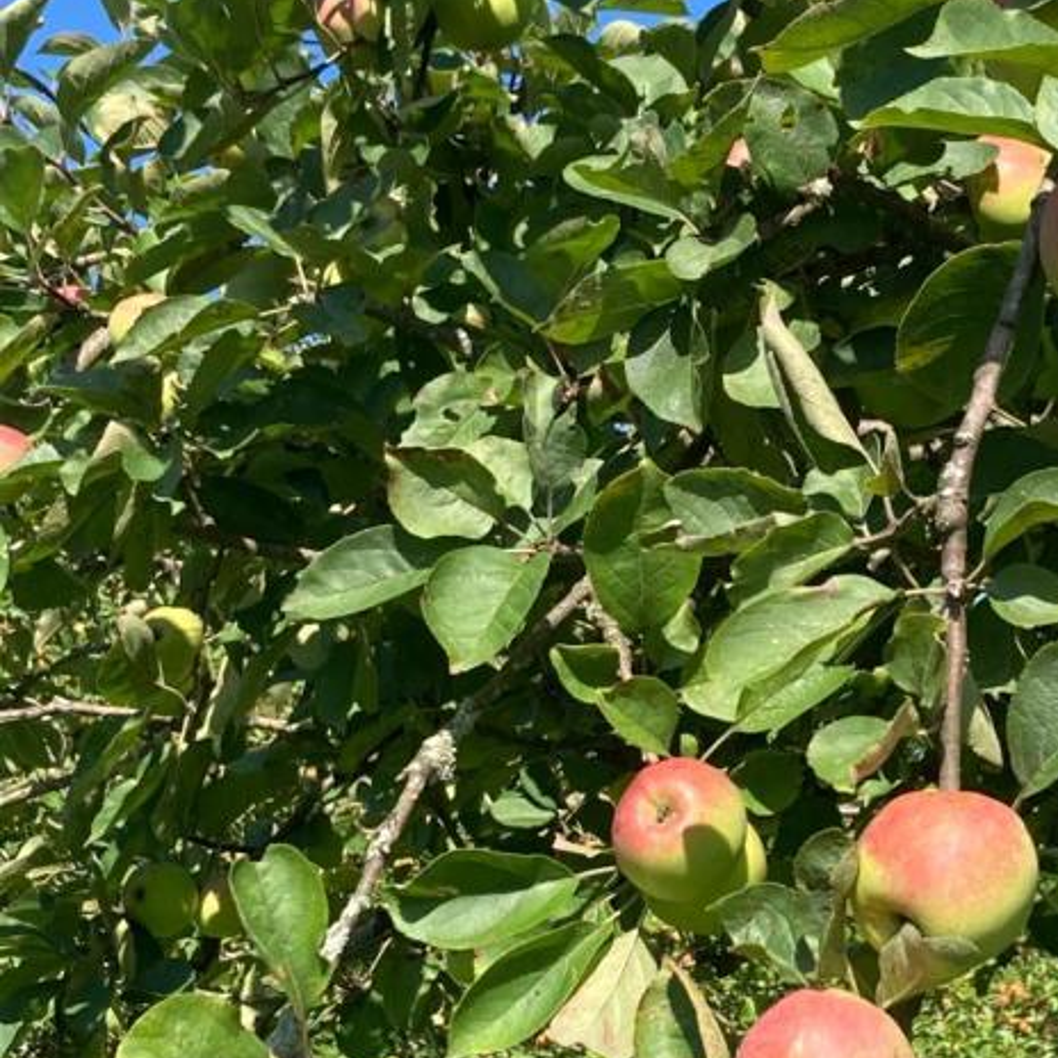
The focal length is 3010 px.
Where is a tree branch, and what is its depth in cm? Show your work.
Location: (963, 491)
Edges: (945, 787), (1031, 217)
Size in pixels = √((1031 − 945)² + (787 − 217)²) = 576 px
Physical size ≈ 22.5 cm
Depth = focal length × physical size ÷ size in pixels = 3010 × 22.5 ÷ 576 = 117.6 cm
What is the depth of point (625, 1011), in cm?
136.4
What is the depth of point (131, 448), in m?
1.664
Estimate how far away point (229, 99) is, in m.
1.694
